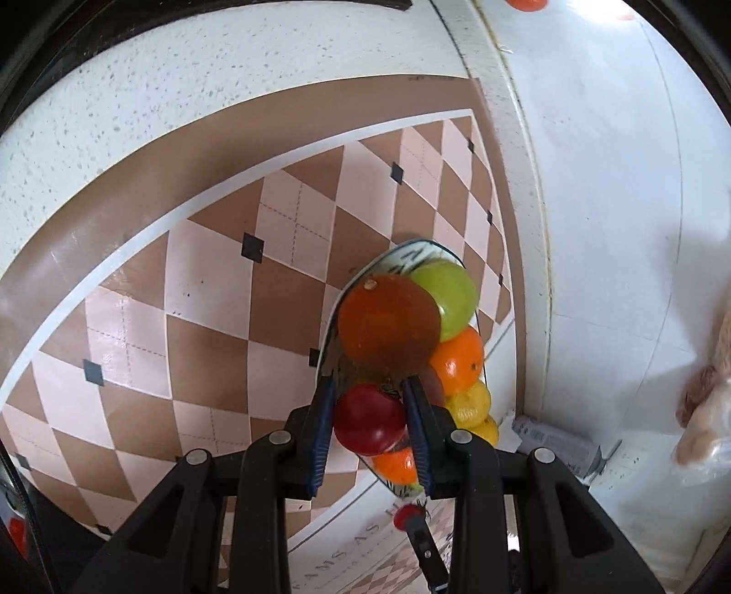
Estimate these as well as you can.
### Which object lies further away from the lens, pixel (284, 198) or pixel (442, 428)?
pixel (284, 198)

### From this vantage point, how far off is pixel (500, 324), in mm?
roughly 342 millimeters

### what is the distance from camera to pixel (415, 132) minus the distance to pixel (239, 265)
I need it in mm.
roughly 52 millimeters

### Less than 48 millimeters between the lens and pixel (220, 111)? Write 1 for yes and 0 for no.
0

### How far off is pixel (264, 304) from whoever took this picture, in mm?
roughly 152 millimeters

